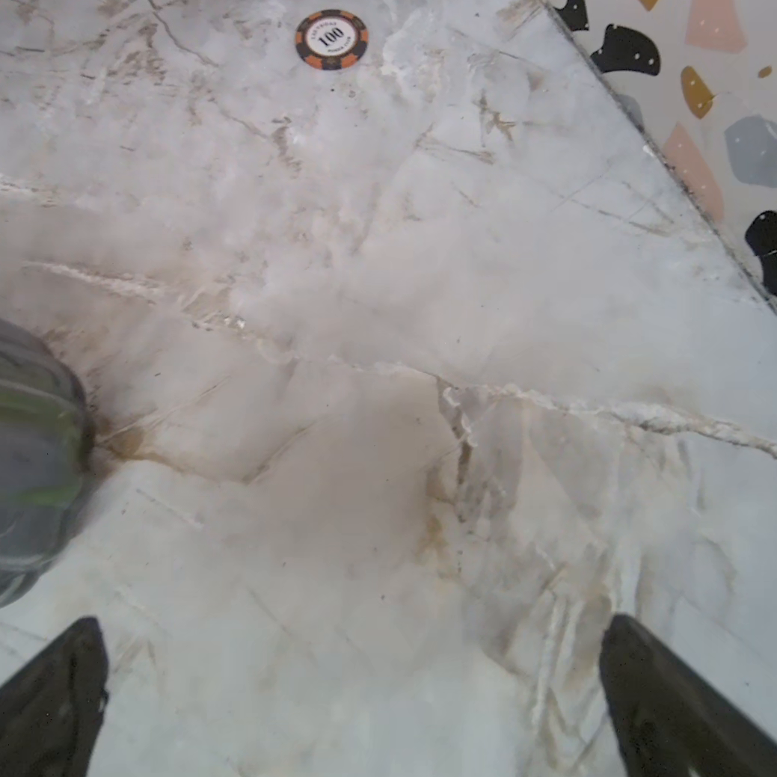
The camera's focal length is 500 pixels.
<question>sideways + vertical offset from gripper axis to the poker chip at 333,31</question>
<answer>The gripper should go 15 millimeters left and 114 millimeters up.</answer>
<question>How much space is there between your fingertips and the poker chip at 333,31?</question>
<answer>281 millimeters, roughly.</answer>
